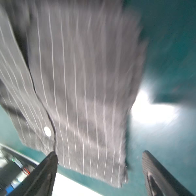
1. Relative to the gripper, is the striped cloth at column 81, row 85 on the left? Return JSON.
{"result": true}
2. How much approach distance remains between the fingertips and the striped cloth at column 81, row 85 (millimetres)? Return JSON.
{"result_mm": 60}
